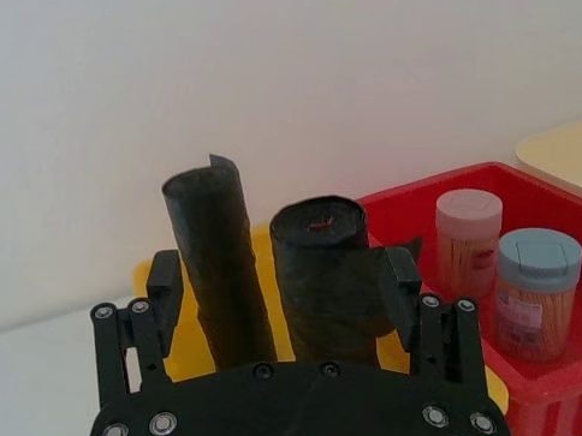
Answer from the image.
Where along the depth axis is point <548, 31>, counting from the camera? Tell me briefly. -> In camera coordinates, point <548, 31> has a depth of 0.523 m.
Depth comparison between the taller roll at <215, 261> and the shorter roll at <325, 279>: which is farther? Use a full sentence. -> Out of the taller roll at <215, 261> and the shorter roll at <325, 279>, the one further from the camera is the taller roll.
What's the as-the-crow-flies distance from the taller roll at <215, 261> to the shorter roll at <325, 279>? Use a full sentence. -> A straight line from the taller roll at <215, 261> to the shorter roll at <325, 279> would be 0.101 m long.
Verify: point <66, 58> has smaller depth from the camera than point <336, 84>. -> yep
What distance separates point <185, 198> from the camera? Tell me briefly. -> The distance between the lens and point <185, 198> is 0.273 m.
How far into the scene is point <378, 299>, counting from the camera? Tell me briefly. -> The range from the camera to point <378, 299> is 0.220 m.
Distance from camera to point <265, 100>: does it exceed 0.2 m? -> yep
